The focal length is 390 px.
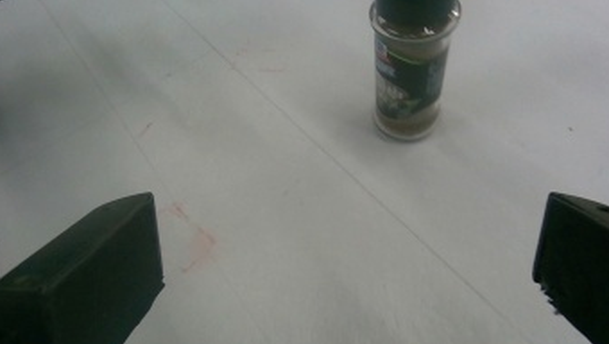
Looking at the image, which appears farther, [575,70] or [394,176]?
[575,70]

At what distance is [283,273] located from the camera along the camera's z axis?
8.02 inches

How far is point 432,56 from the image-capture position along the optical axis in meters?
0.186

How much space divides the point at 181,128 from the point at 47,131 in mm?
110

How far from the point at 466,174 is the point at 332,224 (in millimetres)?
82

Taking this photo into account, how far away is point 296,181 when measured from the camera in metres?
0.235

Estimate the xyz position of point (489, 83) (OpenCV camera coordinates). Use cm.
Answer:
(12.2, -5.8, 25.4)

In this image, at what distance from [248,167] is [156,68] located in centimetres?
13.5

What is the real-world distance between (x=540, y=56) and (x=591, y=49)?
1.29 inches

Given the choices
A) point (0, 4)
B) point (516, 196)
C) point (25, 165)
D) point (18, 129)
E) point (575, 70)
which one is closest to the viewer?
point (516, 196)

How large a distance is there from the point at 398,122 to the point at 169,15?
0.822 feet

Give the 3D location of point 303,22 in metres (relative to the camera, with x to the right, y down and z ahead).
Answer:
(-0.001, -0.122, 0.322)

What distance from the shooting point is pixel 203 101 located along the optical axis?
0.288 m

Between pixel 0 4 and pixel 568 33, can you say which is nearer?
pixel 568 33

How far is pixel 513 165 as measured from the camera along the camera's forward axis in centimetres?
21.8

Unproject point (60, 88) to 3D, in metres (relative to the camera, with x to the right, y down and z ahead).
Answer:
(-0.202, -0.068, 0.324)

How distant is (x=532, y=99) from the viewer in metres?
0.241

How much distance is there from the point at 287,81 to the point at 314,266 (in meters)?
0.143

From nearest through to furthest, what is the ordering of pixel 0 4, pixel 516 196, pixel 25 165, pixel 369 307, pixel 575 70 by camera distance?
pixel 369 307 < pixel 516 196 < pixel 575 70 < pixel 25 165 < pixel 0 4

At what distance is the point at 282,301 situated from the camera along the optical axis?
0.195 m

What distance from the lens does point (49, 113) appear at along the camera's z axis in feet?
1.010

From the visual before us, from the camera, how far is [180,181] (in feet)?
0.817
